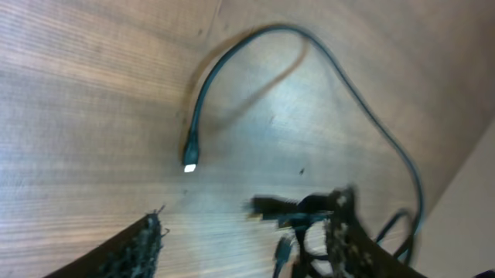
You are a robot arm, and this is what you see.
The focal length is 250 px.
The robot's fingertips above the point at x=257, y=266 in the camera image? Yes.
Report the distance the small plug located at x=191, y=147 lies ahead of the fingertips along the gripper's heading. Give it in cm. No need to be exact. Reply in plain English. 15 centimeters forward.
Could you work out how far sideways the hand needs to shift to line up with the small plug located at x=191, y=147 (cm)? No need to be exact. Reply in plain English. Roughly 6 centimeters to the left for the small plug located at x=191, y=147.
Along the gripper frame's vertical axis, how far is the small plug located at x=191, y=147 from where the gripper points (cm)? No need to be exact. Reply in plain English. The TCP, moving up or down in the tool frame to center on the small plug located at x=191, y=147, needs to go 4 centimeters down.
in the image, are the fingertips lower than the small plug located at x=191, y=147 Yes.
